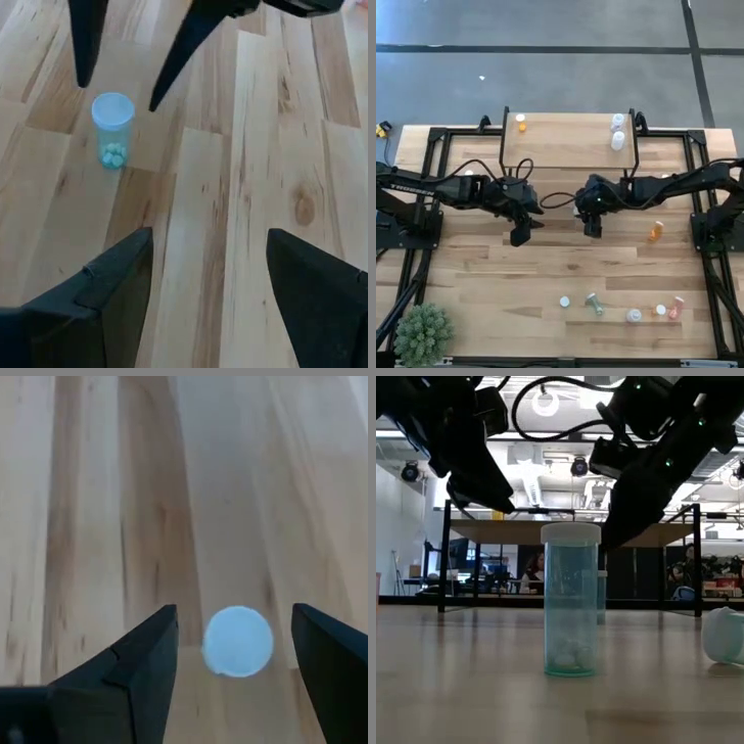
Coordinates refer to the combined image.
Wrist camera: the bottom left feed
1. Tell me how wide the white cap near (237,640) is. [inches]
1.0 inches
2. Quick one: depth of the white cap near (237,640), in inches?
4.9 inches
